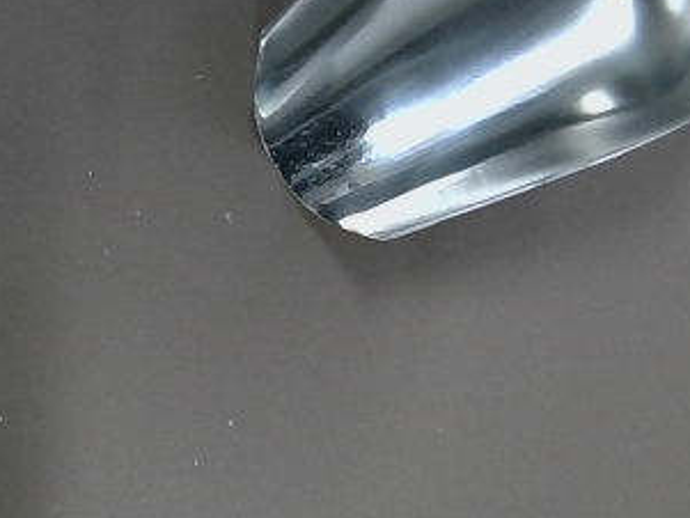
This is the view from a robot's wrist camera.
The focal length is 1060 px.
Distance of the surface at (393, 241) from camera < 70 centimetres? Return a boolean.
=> true
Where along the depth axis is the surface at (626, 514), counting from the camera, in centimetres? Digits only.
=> 34.1
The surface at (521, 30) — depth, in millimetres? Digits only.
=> 312
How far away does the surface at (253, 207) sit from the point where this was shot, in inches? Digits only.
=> 12.8
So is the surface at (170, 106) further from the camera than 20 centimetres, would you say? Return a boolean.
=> true
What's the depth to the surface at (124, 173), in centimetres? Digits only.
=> 31.9
